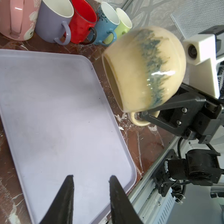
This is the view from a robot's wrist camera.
State the distance between the gripper fingertips and the lavender rectangular tray at [50, 116].
[A] 21.5 centimetres
[B] 9.9 centimetres
A
